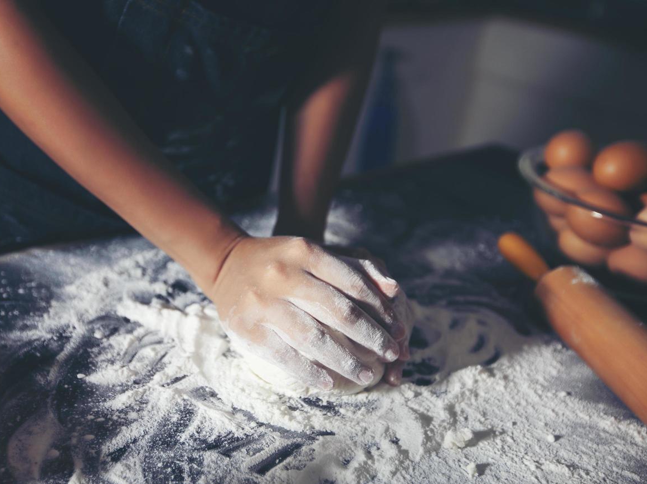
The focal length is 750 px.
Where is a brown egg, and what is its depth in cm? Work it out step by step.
Location: (599, 221)
Edges: (570, 205), (627, 237)
Size in the image = √((627 - 570)² + (237 - 205)²) = 65 px
Actual size ≈ 5.4 cm
Distance from the camera = focal length × actual size / size in the image = 750 × 5.4 / 65 = 62.3 cm
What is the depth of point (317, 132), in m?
0.722
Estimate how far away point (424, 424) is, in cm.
50.3
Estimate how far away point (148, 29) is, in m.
0.599
